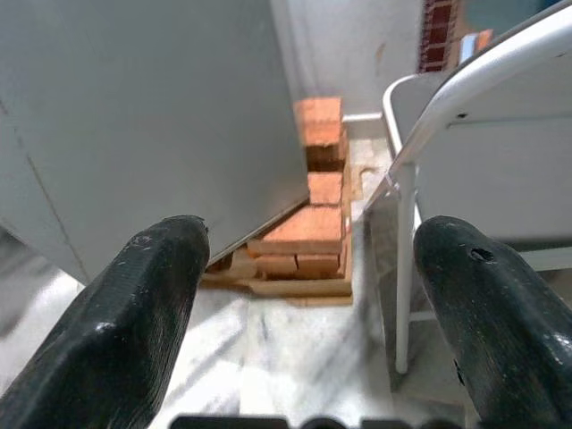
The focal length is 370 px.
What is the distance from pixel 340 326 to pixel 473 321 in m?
0.779

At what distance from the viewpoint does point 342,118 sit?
1.010 meters

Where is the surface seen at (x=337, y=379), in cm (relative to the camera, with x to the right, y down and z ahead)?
(9.9, 33.6, 74.8)

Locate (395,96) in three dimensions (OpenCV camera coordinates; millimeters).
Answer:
(178, -200, 610)

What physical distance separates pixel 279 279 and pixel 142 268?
0.810 meters

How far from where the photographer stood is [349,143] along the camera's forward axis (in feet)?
3.698

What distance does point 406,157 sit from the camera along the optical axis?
40.1 cm

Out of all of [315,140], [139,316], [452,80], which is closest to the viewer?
[139,316]

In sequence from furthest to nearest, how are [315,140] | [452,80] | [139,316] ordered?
[315,140] → [452,80] → [139,316]

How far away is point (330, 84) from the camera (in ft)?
3.288

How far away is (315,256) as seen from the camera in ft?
2.587

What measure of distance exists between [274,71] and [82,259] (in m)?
0.405

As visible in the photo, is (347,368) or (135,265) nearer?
(135,265)

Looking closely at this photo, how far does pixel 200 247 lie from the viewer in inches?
3.78

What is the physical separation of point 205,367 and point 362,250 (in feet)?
1.515

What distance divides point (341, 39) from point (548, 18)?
0.779 metres

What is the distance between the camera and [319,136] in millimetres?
916

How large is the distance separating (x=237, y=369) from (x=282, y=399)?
0.399ft

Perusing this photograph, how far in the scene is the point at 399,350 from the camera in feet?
2.263

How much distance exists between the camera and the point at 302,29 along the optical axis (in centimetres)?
89.7

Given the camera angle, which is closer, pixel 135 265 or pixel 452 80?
pixel 135 265

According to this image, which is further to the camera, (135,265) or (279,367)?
(279,367)

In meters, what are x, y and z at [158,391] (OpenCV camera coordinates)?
(-0.026, 0.035, 0.073)
